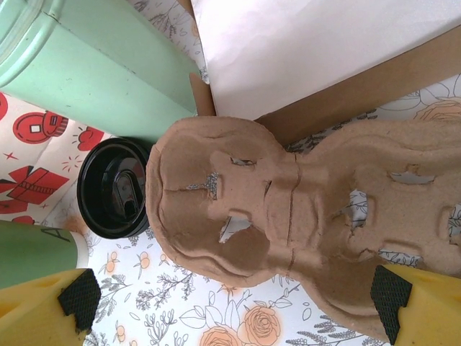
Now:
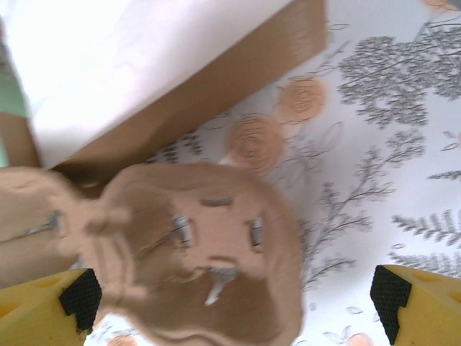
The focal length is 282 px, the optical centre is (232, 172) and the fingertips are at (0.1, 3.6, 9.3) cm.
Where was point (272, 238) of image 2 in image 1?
out of view
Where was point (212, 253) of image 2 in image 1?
[389, 236]
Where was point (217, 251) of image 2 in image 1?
[396, 235]
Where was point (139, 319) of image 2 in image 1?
[314, 286]
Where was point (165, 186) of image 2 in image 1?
[404, 143]
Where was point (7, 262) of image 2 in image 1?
[170, 211]
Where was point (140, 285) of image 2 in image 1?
[317, 252]
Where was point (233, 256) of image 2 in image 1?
[416, 242]
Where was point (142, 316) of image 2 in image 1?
[317, 284]
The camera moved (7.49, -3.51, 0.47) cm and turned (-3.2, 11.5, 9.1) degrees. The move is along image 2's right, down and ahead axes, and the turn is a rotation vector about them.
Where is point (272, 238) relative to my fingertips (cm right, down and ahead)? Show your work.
Match in image 1: out of view, so can't triangulate
Depth by eye ~ 11.8 cm
Right of the camera = (x - centre x) * depth / focal length = (272 - 232) * 11.8 / 282 = 1.7 cm
Down from the camera = (y - centre y) * depth / focal length = (238 - 172) * 11.8 / 282 = 2.8 cm
Offset = (right, down, depth) - fingertips = (1.7, 2.8, 11.8) - (0.1, 3.6, 9.3) = (1.6, -0.8, 2.5) cm
Would closing now pinch that exact spot? no
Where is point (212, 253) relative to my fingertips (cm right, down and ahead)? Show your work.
Match in image 1: (389, 236)
Lens distortion: small
With the camera's turn undone = (389, 236) rotated by (3.2, -11.5, -9.1) degrees = (327, 196)
Shift in x = 327 - 212 = 115 px
Pixels from centre = 327 - 232 = 95 px
Depth = (focal length * move right - pixels from centre * move ahead) / shift = (282 * 7.49 - 95 * 0.47) / 115 = (2112.18 - 44.65) / 115 = 2067.53 / 115 = 18.0 cm
Right of the camera = (x - centre x) * depth / focal length = (212 - 232) * 18.0 / 282 = -1.3 cm
Down from the camera = (y - centre y) * depth / focal length = (253 - 172) * 18.0 / 282 = 5.2 cm
Offset = (right, down, depth) - fingertips = (-1.3, 5.2, 18.0) - (0.1, 3.6, 9.3) = (-1.4, 1.6, 8.7) cm
Would closing now pinch that exact spot? no
